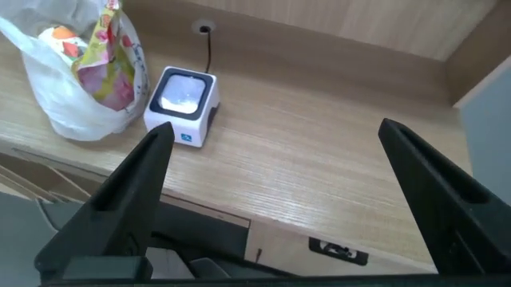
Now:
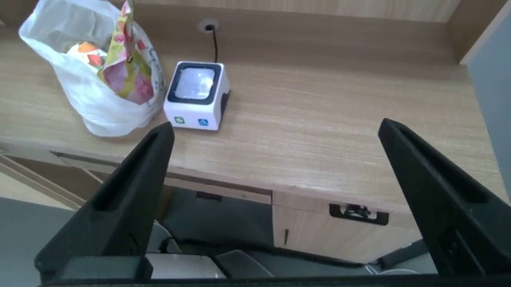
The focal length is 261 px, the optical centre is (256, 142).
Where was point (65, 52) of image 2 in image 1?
[36, 35]
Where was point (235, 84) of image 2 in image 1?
[226, 97]
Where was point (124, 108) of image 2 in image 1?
[97, 113]
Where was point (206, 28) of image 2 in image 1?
[201, 29]
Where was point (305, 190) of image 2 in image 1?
[287, 225]
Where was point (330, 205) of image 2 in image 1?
[310, 238]
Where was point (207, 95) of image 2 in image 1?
[194, 109]
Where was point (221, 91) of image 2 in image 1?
[210, 105]
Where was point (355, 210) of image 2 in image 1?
[336, 249]
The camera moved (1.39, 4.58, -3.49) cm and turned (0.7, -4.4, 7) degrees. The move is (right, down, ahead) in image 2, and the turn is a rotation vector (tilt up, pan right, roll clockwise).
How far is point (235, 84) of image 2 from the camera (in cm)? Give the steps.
In image 1: (226, 97)
Lens distortion: small
Corrected for the turn = (226, 97) rotated by (-0.7, 4.4, -7) degrees = (241, 103)
Disparity in y = 103 - 84 = 19 px
Pixels from centre = 103 - 142 = -39 px
Depth = (focal length * move down - pixels from centre * move ahead) / disparity = (261 * 4.58 - (-39) * (-3.49)) / 19 = (1195.38 - 136.11) / 19 = 1059.27 / 19 = 55.8 cm
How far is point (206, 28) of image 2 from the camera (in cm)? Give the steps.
In image 1: (201, 29)
Lens distortion: small
Corrected for the turn = (201, 29) rotated by (-0.7, 4.4, -7) degrees = (209, 41)
Disparity in y = 41 - 28 = 13 px
Pixels from centre = 41 - 142 = -101 px
Depth = (focal length * move down - pixels from centre * move ahead) / disparity = (261 * 4.58 - (-101) * (-3.49)) / 13 = (1195.38 - 352.49) / 13 = 842.89 / 13 = 64.8 cm
